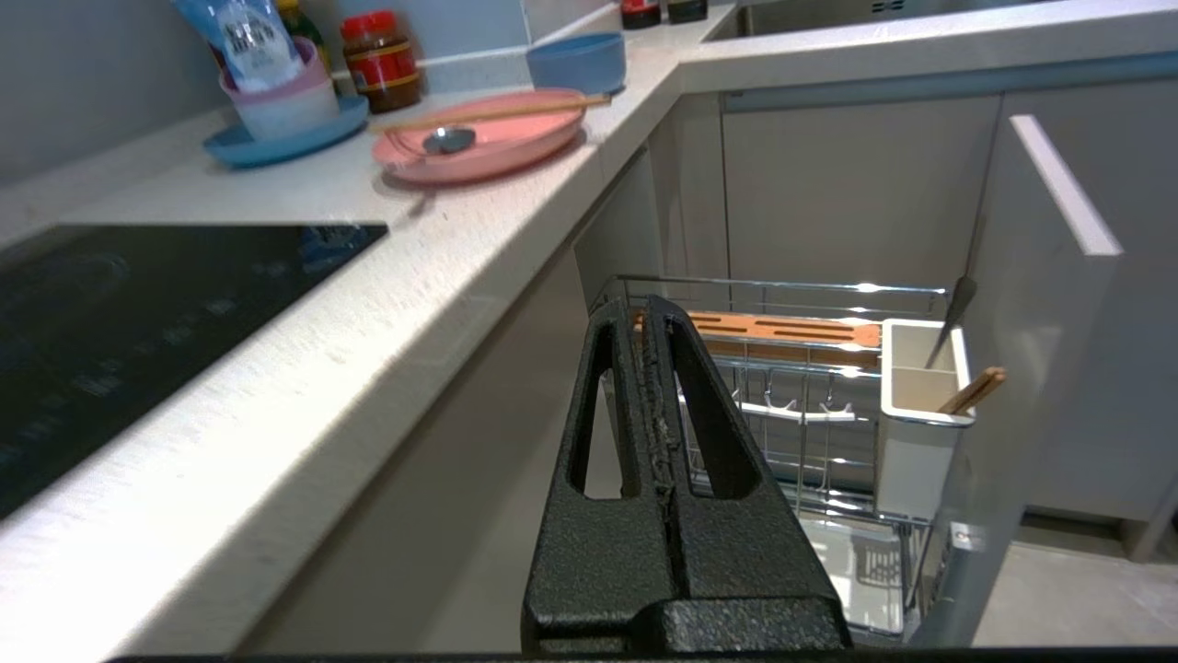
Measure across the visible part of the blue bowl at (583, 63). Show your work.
Actual span ≈ 10.3 cm
Endpoints: (529, 69), (625, 60)
Span in the image = √((625 − 529)² + (69 − 60)²) = 96 px
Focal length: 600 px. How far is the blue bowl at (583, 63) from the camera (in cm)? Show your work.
Distance from the camera = focal length × actual span / span in the image = 600 × 10.3 / 96 = 64.4 cm
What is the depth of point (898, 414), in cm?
55.9
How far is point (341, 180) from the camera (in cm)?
55.0
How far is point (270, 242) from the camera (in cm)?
43.3
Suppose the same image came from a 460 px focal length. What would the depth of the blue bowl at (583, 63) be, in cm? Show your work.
Distance from the camera = focal length × actual span / span in the image = 460 × 10.3 / 96 = 49.4 cm
